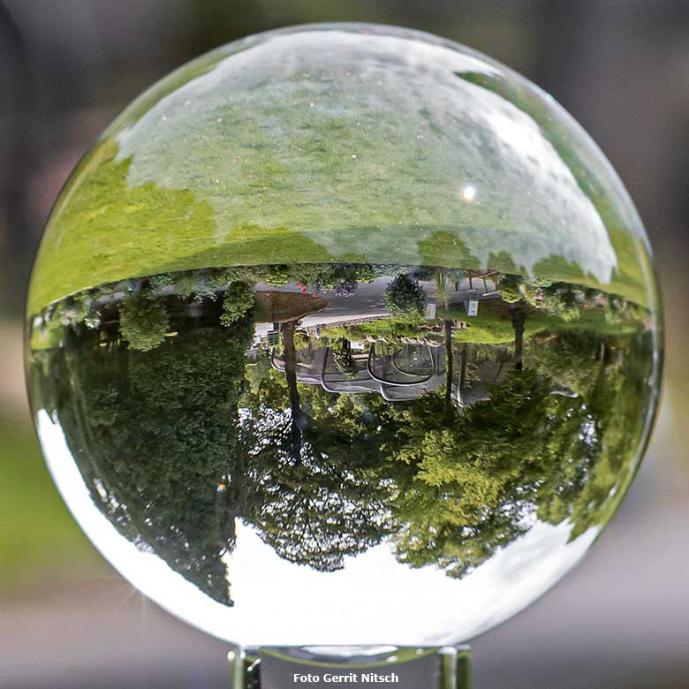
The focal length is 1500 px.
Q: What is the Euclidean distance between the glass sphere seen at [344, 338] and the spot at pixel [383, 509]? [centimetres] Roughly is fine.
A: Measured point to point, the glass sphere seen at [344, 338] and the spot at pixel [383, 509] are 2 cm apart.
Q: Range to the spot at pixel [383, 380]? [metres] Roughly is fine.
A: Seen from the camera, the spot at pixel [383, 380] lies at a depth of 0.18 m.
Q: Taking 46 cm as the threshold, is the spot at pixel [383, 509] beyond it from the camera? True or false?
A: False.
